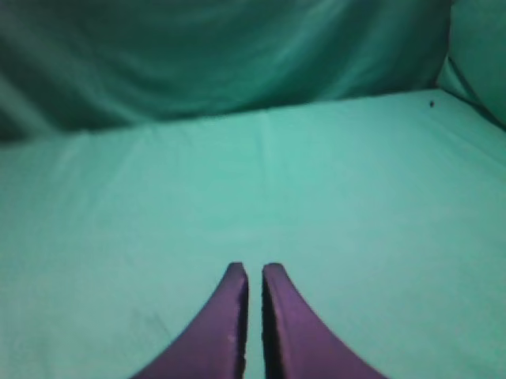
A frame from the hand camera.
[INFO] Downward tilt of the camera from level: 32 degrees
